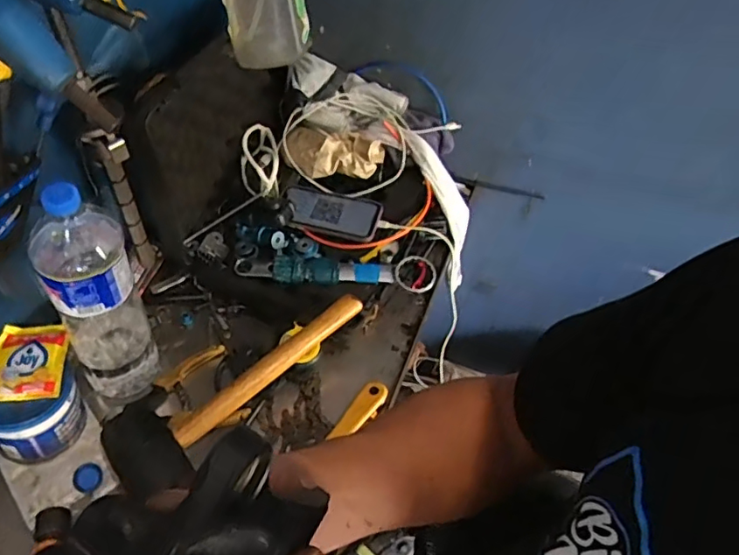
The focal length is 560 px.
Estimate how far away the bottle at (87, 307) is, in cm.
61.0
